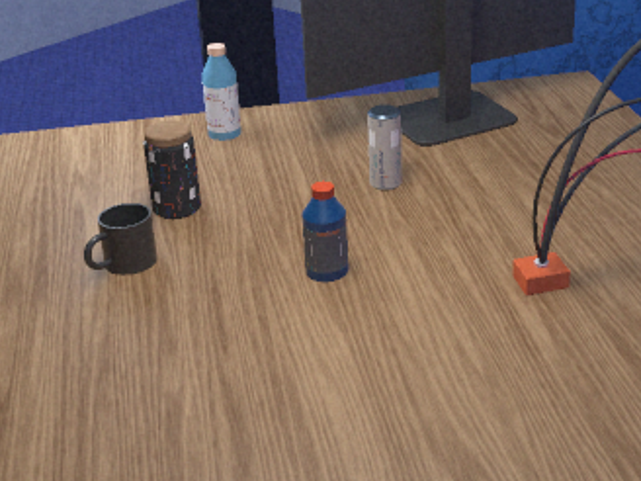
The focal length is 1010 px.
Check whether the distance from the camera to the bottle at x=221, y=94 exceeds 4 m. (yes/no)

No

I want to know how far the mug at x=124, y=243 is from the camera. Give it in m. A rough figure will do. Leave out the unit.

1.5

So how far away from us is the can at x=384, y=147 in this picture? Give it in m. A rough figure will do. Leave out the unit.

1.6

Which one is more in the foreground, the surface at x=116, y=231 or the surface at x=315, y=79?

surface at x=116, y=231

